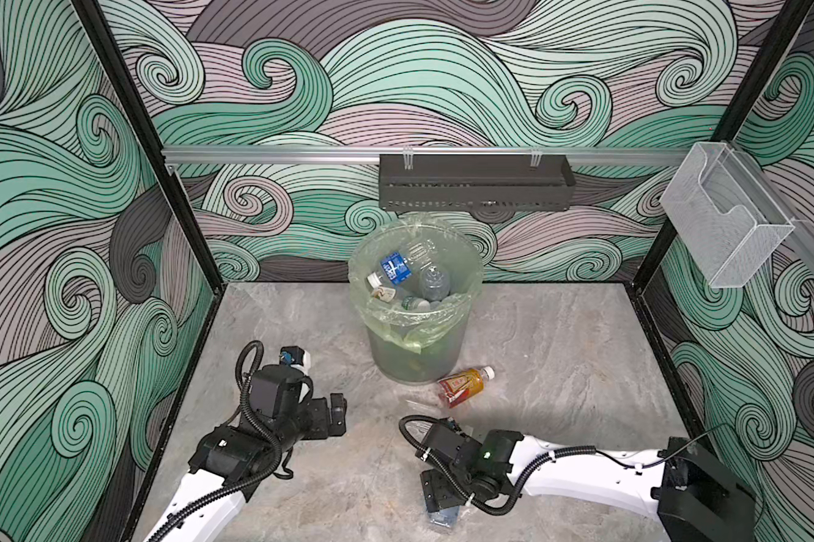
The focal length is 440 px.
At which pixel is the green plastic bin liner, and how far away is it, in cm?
(459, 249), 94.4 cm
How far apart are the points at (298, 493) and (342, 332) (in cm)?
41.0
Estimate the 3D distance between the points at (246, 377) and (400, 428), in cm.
24.0
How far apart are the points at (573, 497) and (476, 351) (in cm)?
57.6
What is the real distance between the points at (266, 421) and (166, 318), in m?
0.62
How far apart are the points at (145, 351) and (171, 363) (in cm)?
10.6
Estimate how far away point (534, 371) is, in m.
1.05
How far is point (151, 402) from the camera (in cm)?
97.1
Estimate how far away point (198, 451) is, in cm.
51.7
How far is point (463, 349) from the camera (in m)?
1.09
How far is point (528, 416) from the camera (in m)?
0.99
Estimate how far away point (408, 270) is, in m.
0.94
